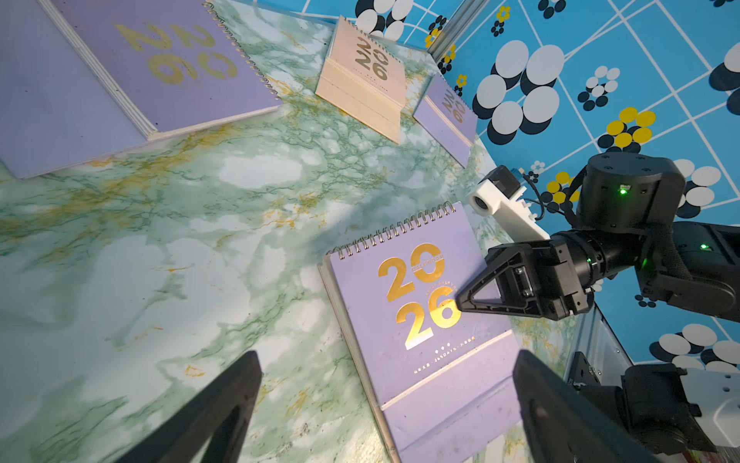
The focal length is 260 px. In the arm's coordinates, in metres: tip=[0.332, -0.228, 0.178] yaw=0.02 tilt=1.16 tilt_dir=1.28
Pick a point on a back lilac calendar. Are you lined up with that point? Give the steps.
Back lilac calendar: at (433, 355)
Spot straight below the gripper: (266, 384)
Offset right in the image ≈ 0.140 m
Offset up in the image ≈ 0.024 m
Image right, in the arm's axes = (cos(yaw), sin(yaw)) = (cos(0.02), sin(0.02)) = (1.000, 0.020)
Image up, in the arm's axes = (-sin(yaw), cos(yaw)) = (-0.020, 1.000)
Move = offset right * image right + offset up * image up = 0.140 * (1.000, 0.020) + 0.024 * (-0.020, 1.000) = (0.140, 0.027) m
Goal = tip + move = (0.332, -0.228) + (0.140, 0.027) = (0.472, -0.201) m
Distance to move = sqrt(0.140^2 + 0.027^2) = 0.143 m
Lined up (within 0.02 m)? 0.143 >= 0.02, so no
